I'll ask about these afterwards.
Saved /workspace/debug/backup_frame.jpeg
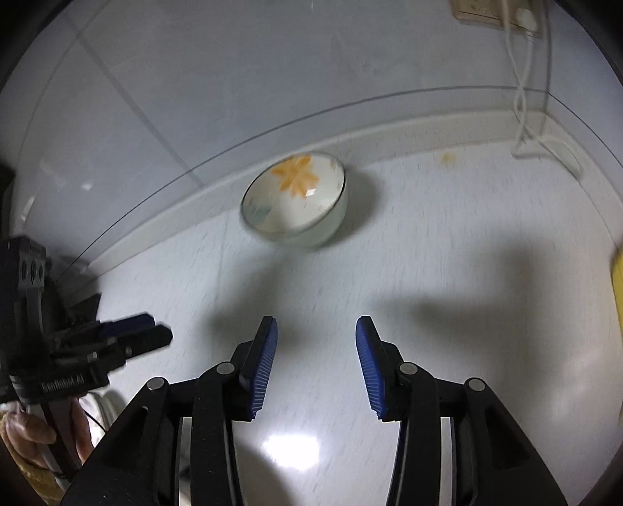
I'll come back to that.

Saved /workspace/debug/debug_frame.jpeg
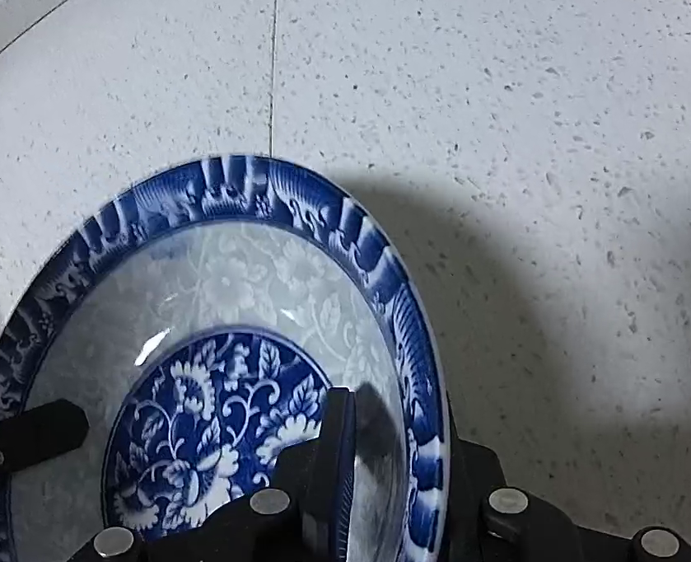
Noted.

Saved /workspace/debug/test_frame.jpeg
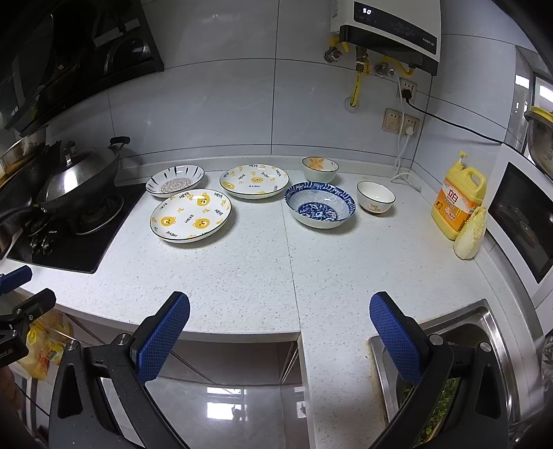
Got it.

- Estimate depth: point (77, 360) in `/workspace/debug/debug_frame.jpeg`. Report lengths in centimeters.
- approx. 15.4 cm
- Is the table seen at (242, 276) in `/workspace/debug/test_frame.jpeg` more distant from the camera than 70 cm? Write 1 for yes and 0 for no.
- 0
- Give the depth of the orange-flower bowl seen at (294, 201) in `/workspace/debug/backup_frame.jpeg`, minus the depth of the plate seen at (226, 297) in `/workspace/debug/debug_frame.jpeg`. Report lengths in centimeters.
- 10.9 cm
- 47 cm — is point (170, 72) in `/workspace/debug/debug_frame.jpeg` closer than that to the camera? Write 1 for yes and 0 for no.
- 1
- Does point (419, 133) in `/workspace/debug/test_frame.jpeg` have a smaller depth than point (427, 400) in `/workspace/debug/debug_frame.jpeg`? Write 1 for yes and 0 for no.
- 0
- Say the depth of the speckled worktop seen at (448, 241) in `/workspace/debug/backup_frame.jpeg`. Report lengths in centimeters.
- approx. 20.2 cm
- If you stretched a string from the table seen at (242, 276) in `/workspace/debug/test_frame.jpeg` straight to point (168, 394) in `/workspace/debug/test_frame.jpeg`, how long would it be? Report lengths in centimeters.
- approx. 93.0 cm
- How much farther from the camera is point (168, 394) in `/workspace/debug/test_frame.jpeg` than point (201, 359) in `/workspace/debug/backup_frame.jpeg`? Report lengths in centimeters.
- 48.4 cm
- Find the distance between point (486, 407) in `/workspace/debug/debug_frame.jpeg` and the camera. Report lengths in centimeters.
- approx. 12.8 cm
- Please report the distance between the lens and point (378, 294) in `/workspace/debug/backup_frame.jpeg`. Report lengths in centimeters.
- approx. 20.3 cm
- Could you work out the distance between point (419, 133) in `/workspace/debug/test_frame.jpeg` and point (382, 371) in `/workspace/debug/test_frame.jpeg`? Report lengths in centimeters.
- approx. 82.0 cm
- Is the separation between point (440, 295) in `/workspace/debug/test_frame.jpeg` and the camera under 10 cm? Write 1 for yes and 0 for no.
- 0
